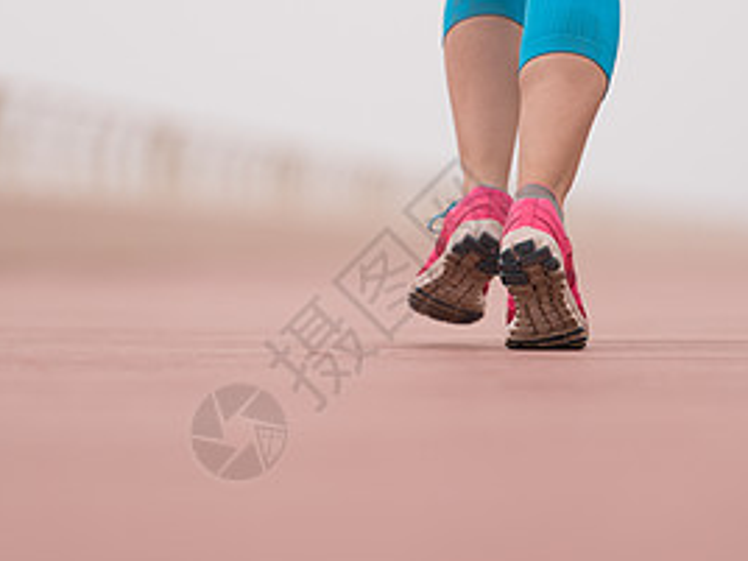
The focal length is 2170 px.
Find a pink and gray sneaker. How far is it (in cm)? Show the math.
Position in the image: (540, 280)
Opposite edges: (528, 199), (551, 347)
Span in pixels = sqrt((551 - 528)^2 + (347 - 199)^2) = 150 px
Physical span: about 18.5 cm
Depth = focal length * physical span / span in pixels = 2170 * 18.5 / 150 = 267.6 cm
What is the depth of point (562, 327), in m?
2.710
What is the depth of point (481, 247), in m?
2.912
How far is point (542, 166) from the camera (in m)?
2.800
